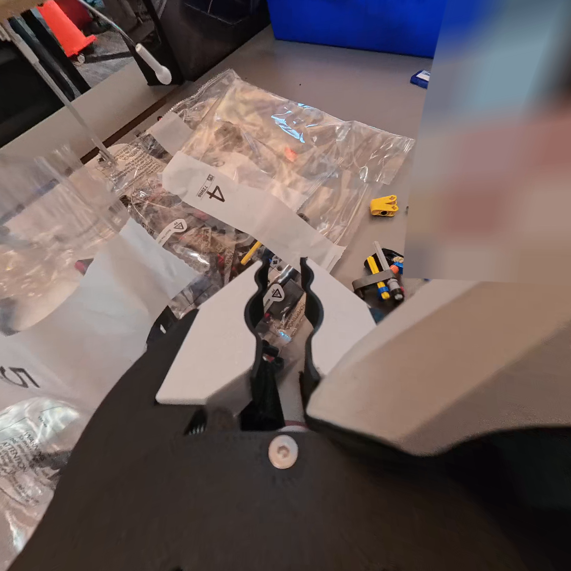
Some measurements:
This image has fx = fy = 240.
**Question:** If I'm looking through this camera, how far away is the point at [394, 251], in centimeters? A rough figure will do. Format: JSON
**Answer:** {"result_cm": 21}

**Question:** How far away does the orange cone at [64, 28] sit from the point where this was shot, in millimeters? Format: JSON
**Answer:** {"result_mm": 2192}

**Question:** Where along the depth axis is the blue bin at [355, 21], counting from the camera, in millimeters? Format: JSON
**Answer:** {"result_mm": 327}

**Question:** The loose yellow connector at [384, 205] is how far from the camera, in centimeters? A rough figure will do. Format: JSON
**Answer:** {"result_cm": 22}

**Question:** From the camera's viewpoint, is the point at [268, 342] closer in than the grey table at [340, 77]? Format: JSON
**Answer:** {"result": true}

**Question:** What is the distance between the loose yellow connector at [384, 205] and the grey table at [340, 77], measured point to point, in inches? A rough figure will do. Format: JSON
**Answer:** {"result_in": 10}

